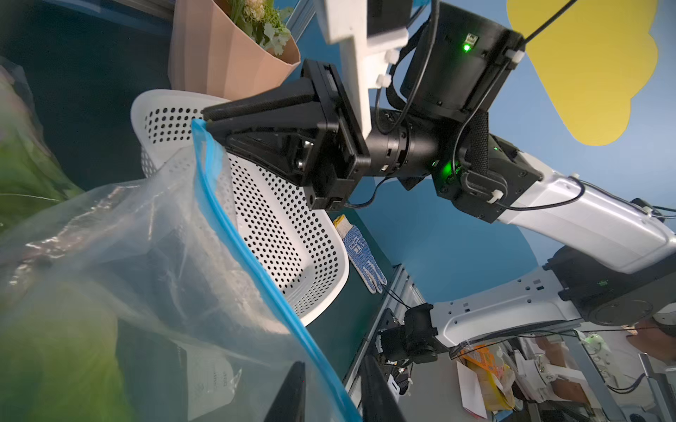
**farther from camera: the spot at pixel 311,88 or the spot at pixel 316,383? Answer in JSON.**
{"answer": "spot at pixel 311,88"}

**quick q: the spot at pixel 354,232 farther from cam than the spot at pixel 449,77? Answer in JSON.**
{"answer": true}

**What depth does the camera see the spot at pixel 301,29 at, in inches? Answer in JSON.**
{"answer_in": 24.8}

